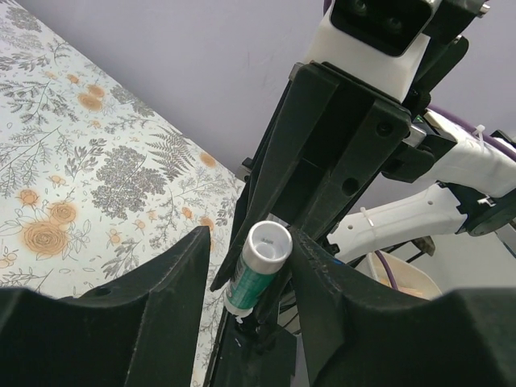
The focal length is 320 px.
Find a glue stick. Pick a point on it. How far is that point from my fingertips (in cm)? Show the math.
Where the fingertips would meet: at (248, 234), depth ~ 14.9 cm
Glue stick: at (268, 246), depth ~ 13.1 cm
Forward = object depth - fingertip depth = 13.1 - 14.9 = -1.8 cm
Right of the fingertips ~ 0.8 cm
Down from the fingertips ~ 0.3 cm
Distance = sqrt(forward**2 + right**2 + down**2) = sqrt((-1.8)**2 + 0.8**2 + 0.3**2) = 2.0 cm
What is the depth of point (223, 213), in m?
0.583
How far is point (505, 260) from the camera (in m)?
1.909
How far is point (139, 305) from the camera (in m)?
0.059
